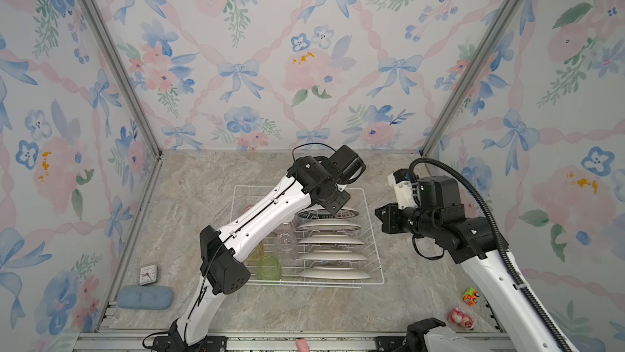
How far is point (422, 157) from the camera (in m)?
1.253
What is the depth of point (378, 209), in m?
0.725
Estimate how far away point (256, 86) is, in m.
1.029
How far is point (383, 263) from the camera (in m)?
0.915
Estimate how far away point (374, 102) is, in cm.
107.6
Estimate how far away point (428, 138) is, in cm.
120.3
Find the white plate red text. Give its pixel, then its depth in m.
(323, 239), 0.845 m
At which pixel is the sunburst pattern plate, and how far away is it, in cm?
(329, 226), 94.0 cm
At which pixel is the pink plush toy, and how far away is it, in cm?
(456, 316), 78.3 cm
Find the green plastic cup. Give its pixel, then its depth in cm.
(268, 266), 79.8 cm
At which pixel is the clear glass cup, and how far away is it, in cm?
(286, 244), 84.0 cm
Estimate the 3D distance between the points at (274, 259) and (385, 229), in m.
0.320
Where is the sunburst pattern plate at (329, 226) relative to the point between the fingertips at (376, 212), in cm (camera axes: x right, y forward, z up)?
-8.4, 20.0, -7.1
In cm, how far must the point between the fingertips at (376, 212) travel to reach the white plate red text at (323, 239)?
18.7
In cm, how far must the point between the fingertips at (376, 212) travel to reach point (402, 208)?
10.5
